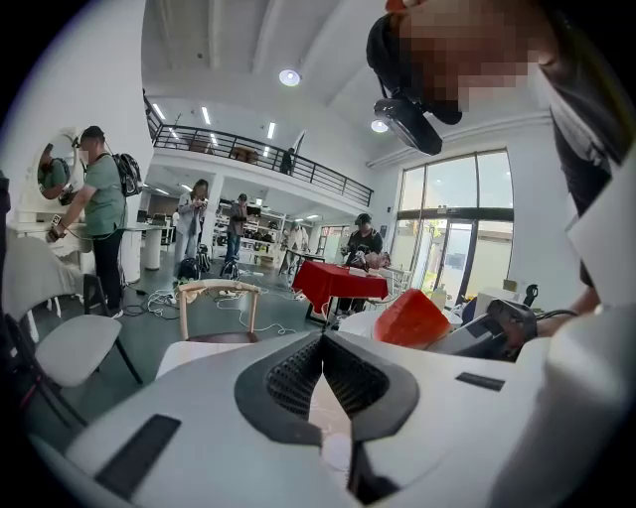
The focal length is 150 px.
From the camera's point of view, how much farther is the spot at (202, 286) than the watermelon at (408, 320)? That's about 0.44 metres.
Give me the range from the camera to the red-covered table at (338, 284). Around 1.26 metres.
Depth of the spot at (360, 183) from the viewer? That's 5.51 metres.
Length of the straight line joining the red-covered table at (338, 284) and the watermelon at (408, 320)? Looks like 1.14 metres.
Of the spot at (316, 319) and the spot at (363, 127), which lies nearer to the camera? Should be the spot at (316, 319).
